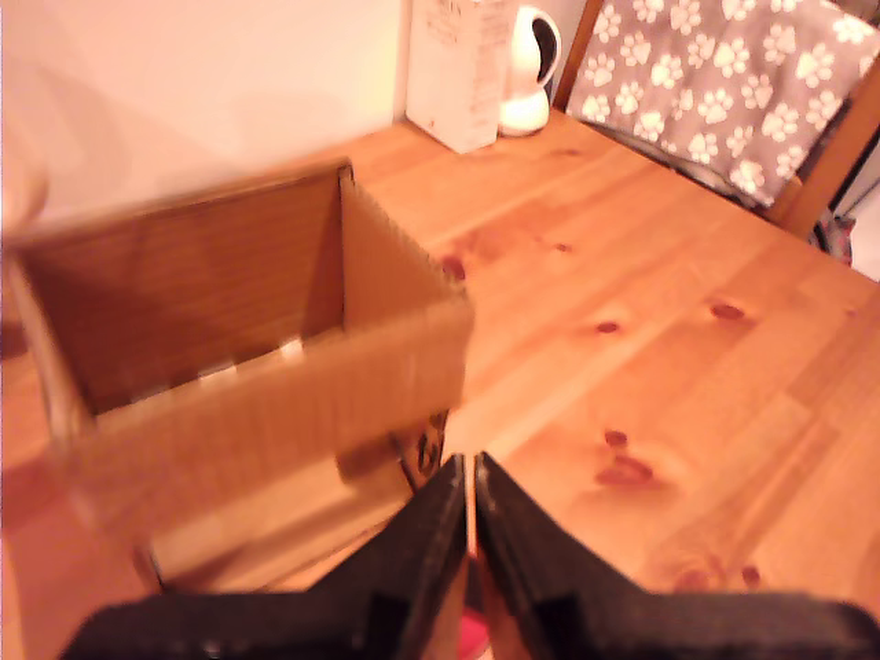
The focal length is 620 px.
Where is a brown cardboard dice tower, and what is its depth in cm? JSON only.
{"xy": [157, 296], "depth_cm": 28.4}
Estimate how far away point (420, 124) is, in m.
0.668
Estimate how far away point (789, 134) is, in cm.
60.2
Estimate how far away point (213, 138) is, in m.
0.539
